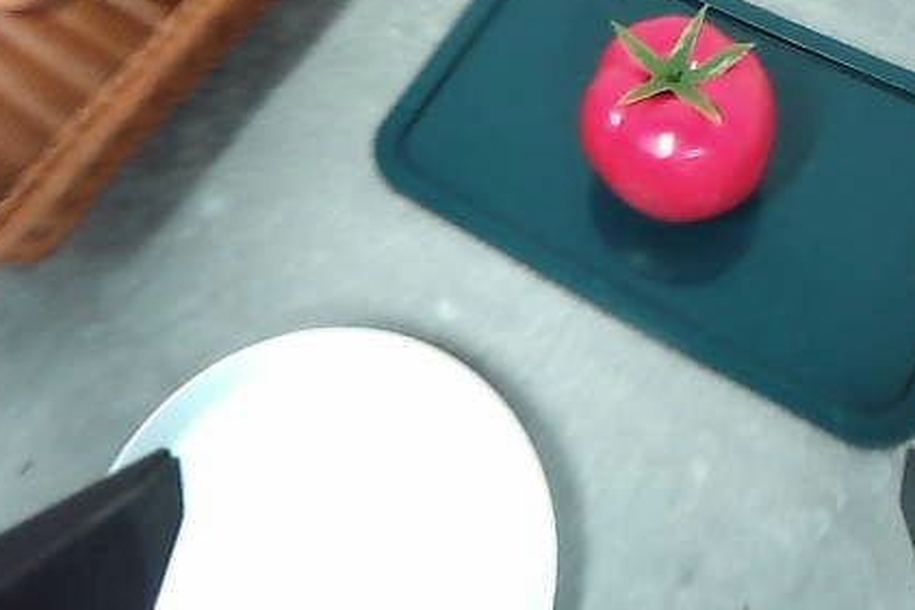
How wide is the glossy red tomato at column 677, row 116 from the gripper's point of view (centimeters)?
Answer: 7.5 cm
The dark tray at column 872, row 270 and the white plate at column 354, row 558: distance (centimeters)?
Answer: 23.9 cm
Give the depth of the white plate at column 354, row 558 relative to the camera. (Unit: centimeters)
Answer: 38.2 cm
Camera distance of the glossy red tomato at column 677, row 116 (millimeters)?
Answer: 367 mm
